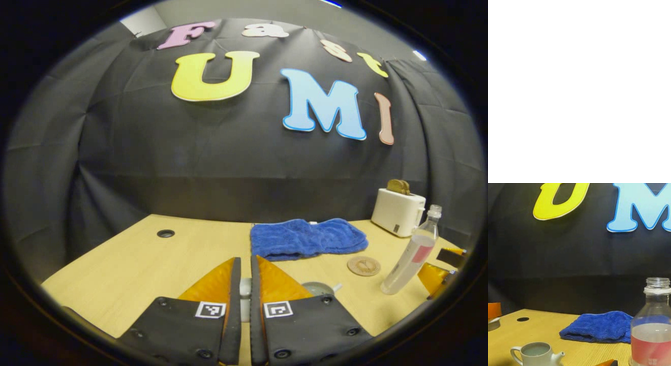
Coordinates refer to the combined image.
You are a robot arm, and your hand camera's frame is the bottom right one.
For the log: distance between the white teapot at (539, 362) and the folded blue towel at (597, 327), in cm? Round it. 23 cm
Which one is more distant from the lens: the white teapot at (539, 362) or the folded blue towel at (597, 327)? the folded blue towel
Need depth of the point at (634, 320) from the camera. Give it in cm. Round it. 15 cm
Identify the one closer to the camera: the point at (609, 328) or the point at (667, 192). the point at (609, 328)
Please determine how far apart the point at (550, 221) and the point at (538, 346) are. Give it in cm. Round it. 61 cm
